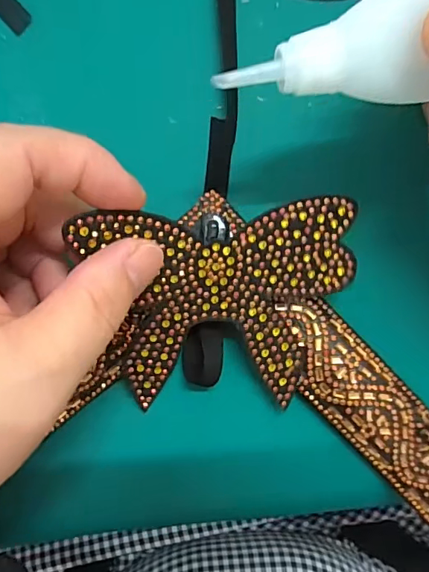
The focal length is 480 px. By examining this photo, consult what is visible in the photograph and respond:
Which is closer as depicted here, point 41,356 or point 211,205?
point 41,356

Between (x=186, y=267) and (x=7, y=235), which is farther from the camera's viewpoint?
(x=186, y=267)

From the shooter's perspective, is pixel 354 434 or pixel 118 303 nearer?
pixel 118 303

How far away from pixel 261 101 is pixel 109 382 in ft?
0.395

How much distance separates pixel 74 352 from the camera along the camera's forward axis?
0.121 m

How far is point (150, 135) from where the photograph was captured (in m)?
0.191

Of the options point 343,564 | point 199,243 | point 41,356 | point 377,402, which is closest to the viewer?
point 41,356

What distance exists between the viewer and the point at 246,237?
15.8cm

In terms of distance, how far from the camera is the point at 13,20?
0.598 feet

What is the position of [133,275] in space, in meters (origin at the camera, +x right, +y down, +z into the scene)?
(-0.023, -0.003, 0.138)

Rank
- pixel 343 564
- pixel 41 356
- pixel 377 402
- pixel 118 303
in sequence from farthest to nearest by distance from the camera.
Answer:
1. pixel 343 564
2. pixel 377 402
3. pixel 118 303
4. pixel 41 356

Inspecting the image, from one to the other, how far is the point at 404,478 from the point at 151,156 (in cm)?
15.8

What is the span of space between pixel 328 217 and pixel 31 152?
0.310 feet

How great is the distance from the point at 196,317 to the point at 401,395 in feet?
0.269

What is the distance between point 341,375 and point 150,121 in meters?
0.123

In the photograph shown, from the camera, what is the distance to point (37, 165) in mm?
118

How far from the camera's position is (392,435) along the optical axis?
0.176 m

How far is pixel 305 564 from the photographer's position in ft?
0.996

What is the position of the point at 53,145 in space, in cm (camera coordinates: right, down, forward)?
(-4.0, -3.5, 12.0)

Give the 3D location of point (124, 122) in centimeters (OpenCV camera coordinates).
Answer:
(-3.6, -6.4, 19.1)

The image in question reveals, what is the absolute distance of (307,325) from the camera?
174 mm

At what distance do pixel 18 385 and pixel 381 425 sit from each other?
0.426 ft

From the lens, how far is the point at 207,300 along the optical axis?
0.539 ft
